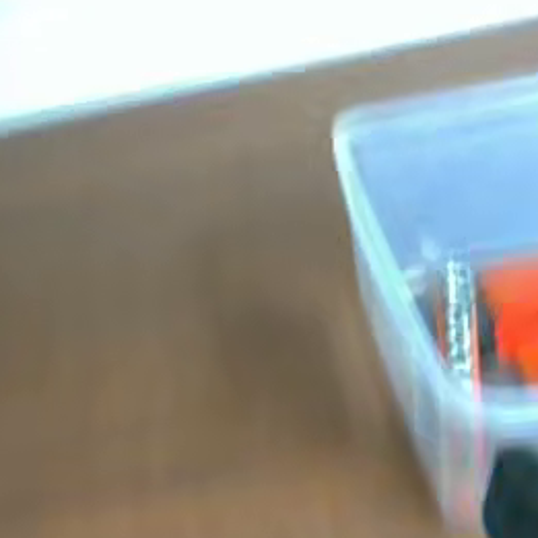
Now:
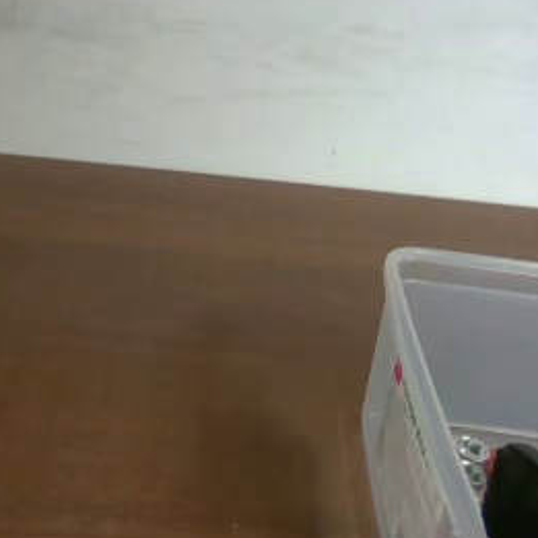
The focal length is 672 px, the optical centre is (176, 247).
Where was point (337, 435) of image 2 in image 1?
[339, 300]
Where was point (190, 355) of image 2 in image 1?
[192, 268]
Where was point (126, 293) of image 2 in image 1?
[122, 230]
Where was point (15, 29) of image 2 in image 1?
out of view
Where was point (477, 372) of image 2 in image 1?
[449, 204]
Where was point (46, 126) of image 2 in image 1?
[5, 93]
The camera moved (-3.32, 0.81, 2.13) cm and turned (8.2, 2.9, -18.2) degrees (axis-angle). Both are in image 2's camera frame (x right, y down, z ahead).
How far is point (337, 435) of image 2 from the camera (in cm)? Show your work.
Match in image 1: (339, 300)
Lens distortion: small
Without the rotation = (339, 300) rotated by (-8.2, -2.9, 18.2) degrees = (267, 440)
Parallax in x = 267 - 337 = -70 px
Pixels from centre = 267 - 176 = 91 px
Depth = (focal length × move right - pixels from centre × move ahead) / parallax = (672 × (-3.32) - 91 × 2.13) / (-70) = (-2231.04 - 193.83) / (-70) = -2424.87 / (-70) = 34.6 cm
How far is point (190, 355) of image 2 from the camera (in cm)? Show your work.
Match in image 1: (192, 268)
Lens distortion: small
Without the rotation = (192, 268) rotated by (-8.2, -2.9, 18.2) degrees = (136, 362)
Parallax in x = 136 - 190 = -54 px
Pixels from centre = 136 - 176 = -40 px
Depth = (focal length × move right - pixels from centre × move ahead) / parallax = (672 × (-3.32) - (-40) × 2.13) / (-54) = (-2231.04 - (-85.2)) / (-54) = -2145.84 / (-54) = 39.7 cm
